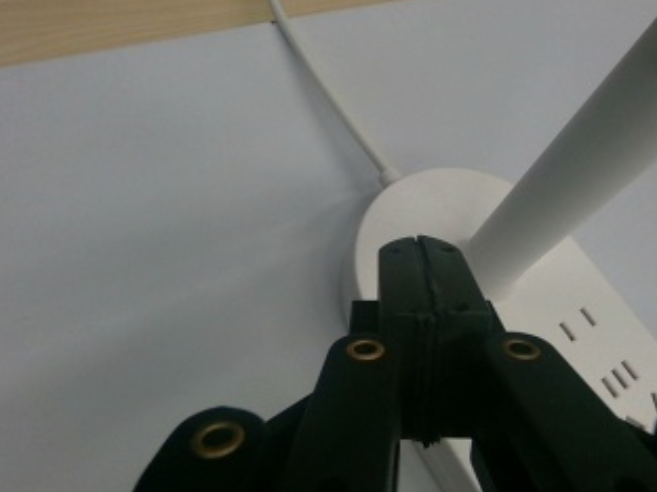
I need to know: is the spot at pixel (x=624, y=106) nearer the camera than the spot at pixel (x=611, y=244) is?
Yes
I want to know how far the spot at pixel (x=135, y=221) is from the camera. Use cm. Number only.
19.5
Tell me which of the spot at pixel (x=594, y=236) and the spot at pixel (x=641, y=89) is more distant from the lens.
spot at pixel (x=594, y=236)
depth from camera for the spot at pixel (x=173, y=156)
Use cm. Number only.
21.2
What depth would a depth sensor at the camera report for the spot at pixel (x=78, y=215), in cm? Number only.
19.3
